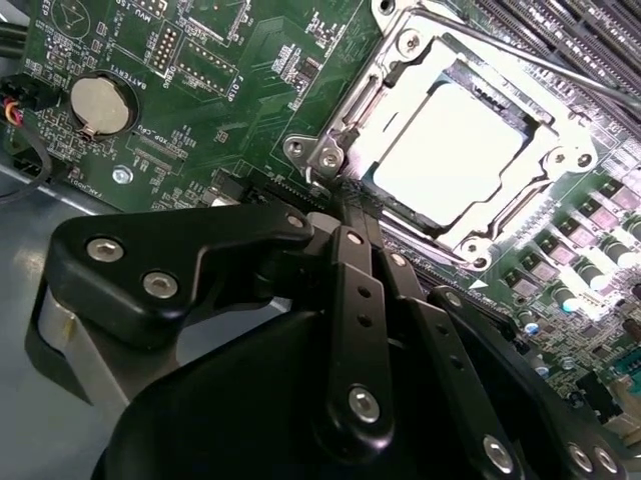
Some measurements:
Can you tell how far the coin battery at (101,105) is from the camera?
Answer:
about 13.7 centimeters
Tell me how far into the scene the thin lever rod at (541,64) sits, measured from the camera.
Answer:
about 13.1 centimeters
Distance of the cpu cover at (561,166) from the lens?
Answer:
about 14.5 centimeters
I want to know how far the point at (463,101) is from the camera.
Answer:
about 13.2 centimeters
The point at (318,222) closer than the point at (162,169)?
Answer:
yes
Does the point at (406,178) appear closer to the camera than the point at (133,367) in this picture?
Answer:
no
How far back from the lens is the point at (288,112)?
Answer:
about 14.3 centimeters
